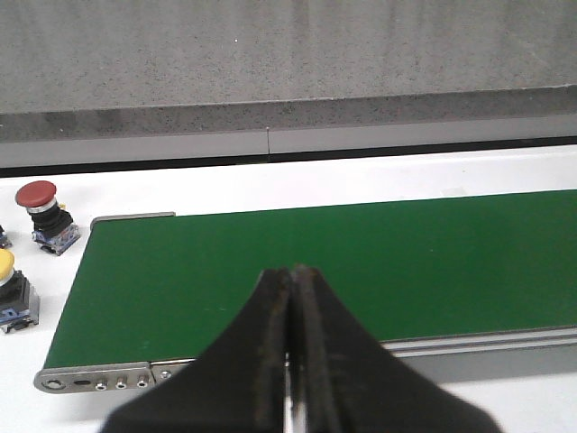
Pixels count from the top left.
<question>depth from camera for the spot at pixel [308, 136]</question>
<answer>58.8cm</answer>
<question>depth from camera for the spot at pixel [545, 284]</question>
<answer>35.6cm</answer>
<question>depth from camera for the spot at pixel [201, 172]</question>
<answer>58.9cm</answer>
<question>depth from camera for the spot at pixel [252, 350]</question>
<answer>7.6cm</answer>
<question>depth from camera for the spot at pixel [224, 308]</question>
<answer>34.8cm</answer>
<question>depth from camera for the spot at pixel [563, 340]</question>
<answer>33.5cm</answer>
